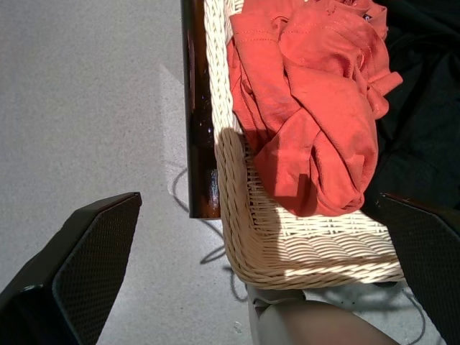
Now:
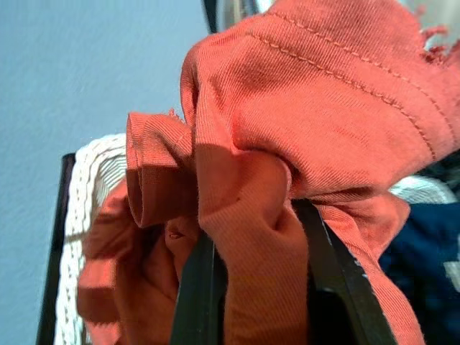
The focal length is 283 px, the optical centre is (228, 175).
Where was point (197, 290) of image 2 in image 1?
on the gripper
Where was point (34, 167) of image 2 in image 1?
[143, 34]
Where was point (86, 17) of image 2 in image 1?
out of view
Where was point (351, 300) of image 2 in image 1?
on the gripper
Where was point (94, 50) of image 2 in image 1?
out of view
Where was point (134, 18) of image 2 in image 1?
out of view
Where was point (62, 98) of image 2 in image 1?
out of view
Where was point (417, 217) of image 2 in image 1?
out of view
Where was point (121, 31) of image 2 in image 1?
out of view
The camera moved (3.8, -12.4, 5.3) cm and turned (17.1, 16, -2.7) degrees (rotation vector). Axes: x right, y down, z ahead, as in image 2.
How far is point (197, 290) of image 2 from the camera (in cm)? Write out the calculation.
Match in image 1: it moves with the camera, so can't triangulate
Estimated depth ~ 7.0 cm
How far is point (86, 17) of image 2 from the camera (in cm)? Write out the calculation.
Match in image 1: out of view, so can't triangulate
Estimated depth ~ 69.6 cm
